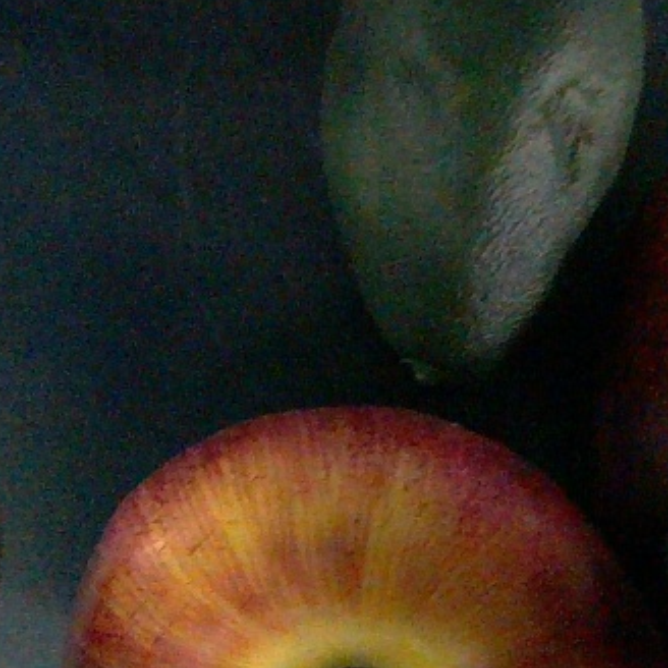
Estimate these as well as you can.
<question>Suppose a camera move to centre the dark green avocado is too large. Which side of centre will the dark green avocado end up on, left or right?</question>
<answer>Left.</answer>
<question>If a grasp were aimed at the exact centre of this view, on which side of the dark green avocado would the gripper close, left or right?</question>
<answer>Left.</answer>
